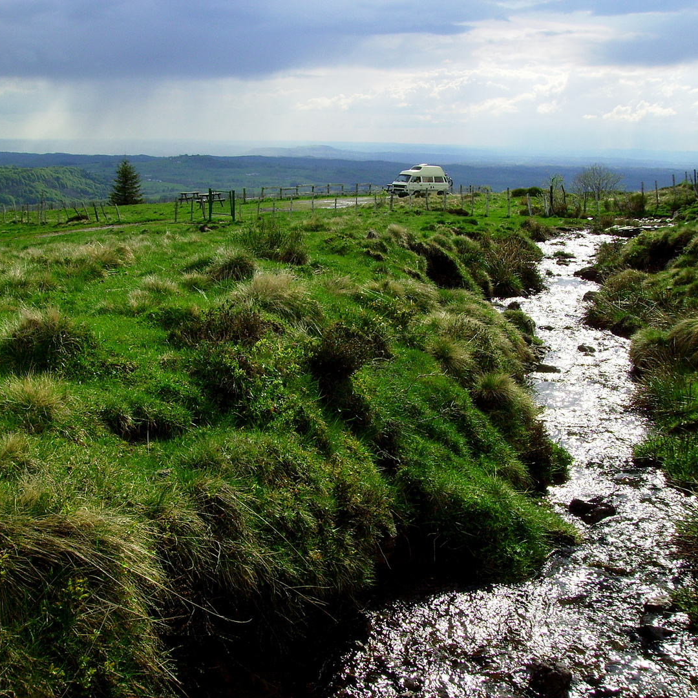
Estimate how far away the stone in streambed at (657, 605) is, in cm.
772.3
